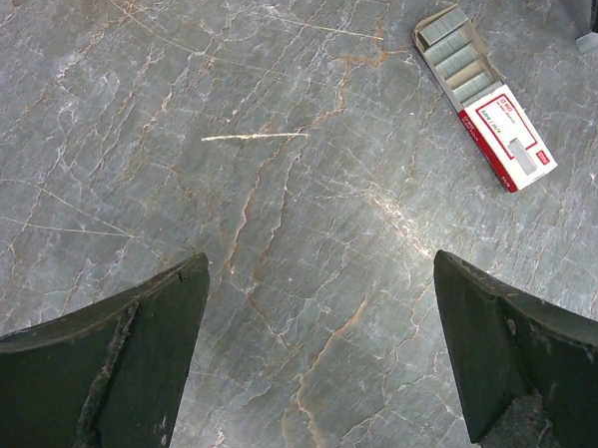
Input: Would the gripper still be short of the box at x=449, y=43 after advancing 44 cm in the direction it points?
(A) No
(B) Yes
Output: A
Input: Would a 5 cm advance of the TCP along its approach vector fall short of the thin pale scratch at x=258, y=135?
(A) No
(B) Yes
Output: B
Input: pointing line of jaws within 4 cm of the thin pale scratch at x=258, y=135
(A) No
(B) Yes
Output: A
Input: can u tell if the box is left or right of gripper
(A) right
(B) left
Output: A
